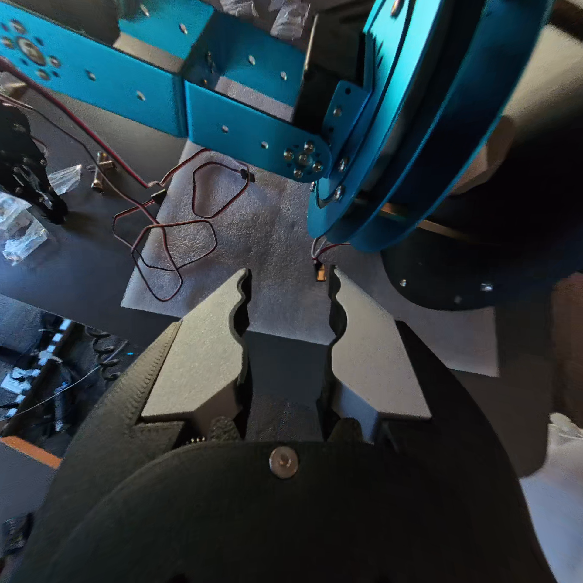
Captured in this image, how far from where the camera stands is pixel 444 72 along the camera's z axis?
68 mm

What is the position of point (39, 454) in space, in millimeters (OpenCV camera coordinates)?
(-532, 343, 515)

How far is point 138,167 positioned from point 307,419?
110.7cm

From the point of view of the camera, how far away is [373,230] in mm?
118

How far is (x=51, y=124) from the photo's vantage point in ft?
0.913

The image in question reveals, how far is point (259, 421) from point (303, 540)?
122.5 cm

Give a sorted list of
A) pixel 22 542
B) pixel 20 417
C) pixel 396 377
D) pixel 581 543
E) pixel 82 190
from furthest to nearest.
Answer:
pixel 20 417 > pixel 22 542 > pixel 82 190 > pixel 581 543 > pixel 396 377

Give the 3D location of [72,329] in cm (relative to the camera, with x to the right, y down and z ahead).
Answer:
(-115.7, 20.3, 129.2)

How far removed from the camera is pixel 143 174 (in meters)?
0.243

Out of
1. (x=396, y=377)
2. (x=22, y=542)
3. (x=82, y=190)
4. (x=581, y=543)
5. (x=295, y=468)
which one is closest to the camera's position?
(x=295, y=468)

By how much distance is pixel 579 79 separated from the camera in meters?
0.089

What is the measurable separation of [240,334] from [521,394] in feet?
0.615

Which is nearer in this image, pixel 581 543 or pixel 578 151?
pixel 578 151

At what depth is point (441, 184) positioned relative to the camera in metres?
0.083

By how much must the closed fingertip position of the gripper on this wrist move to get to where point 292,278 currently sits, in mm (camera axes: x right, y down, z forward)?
(1, 4, 42)

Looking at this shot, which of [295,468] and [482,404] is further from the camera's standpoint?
[482,404]

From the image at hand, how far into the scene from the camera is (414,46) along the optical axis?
6.6cm

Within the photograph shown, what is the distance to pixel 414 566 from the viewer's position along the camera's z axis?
0.038 m

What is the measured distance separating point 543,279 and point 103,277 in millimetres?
280

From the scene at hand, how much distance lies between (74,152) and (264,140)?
282mm

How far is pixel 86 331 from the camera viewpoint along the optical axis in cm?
129.2

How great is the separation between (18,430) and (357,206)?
6.145 ft

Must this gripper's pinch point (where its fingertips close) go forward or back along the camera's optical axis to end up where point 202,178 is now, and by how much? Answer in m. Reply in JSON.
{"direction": "forward", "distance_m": 0.079}

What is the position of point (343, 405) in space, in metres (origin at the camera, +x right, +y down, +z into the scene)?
(0.015, 0.033, 0.070)

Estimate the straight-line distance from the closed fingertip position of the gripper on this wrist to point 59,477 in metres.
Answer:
0.124

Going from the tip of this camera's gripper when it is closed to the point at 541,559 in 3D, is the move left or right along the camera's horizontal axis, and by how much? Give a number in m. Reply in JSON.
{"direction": "right", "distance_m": 0.043}
